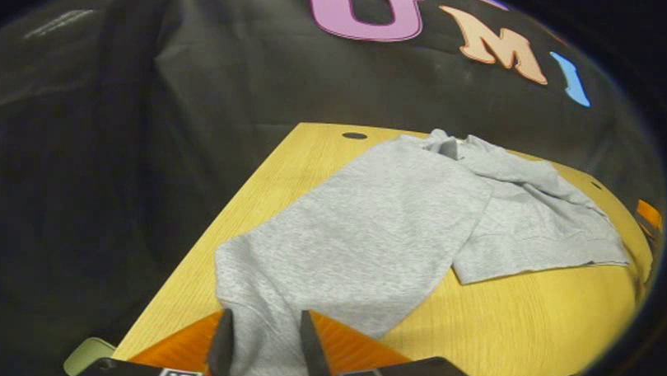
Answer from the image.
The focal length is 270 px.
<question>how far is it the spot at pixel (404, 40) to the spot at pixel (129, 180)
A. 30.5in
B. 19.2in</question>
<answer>A</answer>
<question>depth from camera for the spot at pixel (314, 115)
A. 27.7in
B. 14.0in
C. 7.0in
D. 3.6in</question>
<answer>A</answer>
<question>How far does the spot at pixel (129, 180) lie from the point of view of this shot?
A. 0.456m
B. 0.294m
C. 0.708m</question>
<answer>A</answer>
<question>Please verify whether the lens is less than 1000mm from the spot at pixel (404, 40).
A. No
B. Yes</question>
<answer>B</answer>
